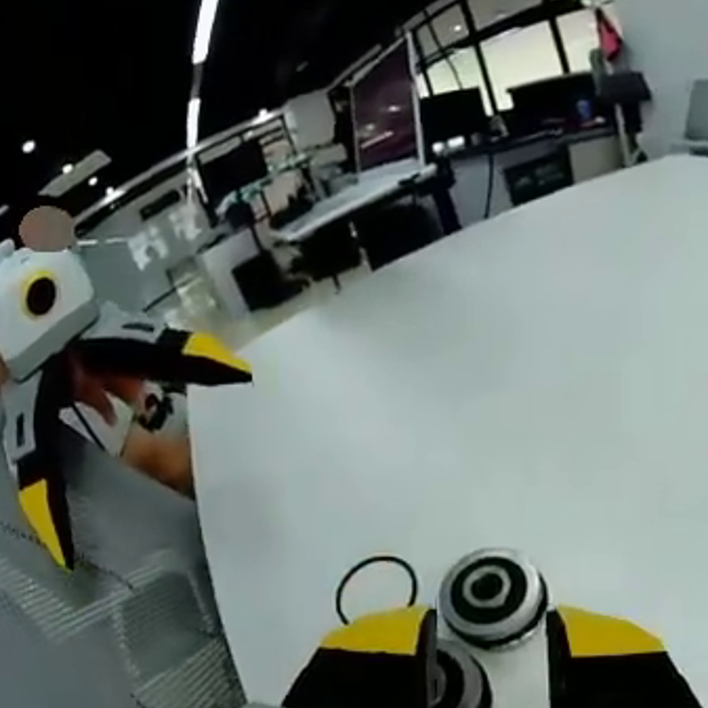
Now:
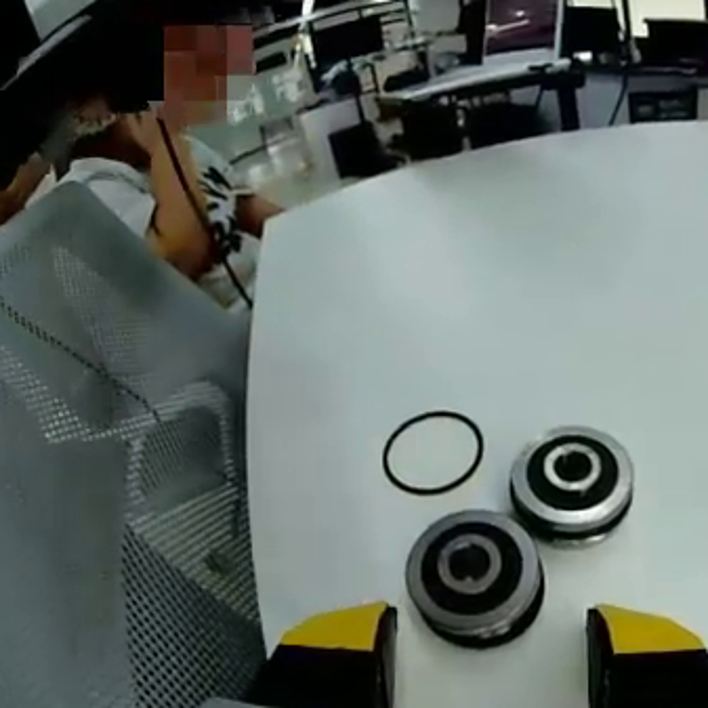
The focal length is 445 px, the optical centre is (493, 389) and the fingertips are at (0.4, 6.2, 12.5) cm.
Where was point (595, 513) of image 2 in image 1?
[517, 618]
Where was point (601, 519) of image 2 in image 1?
[524, 621]
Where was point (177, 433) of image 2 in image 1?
[154, 602]
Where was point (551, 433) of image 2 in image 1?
[466, 560]
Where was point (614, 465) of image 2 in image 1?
[522, 575]
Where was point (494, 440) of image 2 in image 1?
[425, 573]
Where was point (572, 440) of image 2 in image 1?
[483, 563]
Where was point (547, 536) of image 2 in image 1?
[482, 645]
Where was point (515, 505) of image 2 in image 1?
[449, 627]
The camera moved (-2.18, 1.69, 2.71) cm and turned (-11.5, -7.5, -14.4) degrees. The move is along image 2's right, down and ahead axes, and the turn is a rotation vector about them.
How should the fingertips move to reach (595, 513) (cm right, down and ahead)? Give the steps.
Match in image 1: (517, 618)
Lens distortion: too large to triangulate
Estimated depth ≈ 13.5 cm
Right of the camera ≈ 3.3 cm
Down from the camera ≈ 4.0 cm
From the fingertips = (right, down, depth) − fingertips = (3.3, 4.0, 13.5) − (0.4, 6.2, 12.5) = (2.9, -2.2, 1.0) cm
Between the fingers? no
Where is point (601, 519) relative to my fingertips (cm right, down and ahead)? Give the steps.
Match in image 1: (524, 621)
Lens distortion: too large to triangulate
Estimated depth ≈ 13.4 cm
Right of the camera ≈ 3.5 cm
Down from the camera ≈ 4.1 cm
From the fingertips = (right, down, depth) − fingertips = (3.5, 4.1, 13.4) − (0.4, 6.2, 12.5) = (3.1, -2.1, 0.9) cm
Between the fingers? no
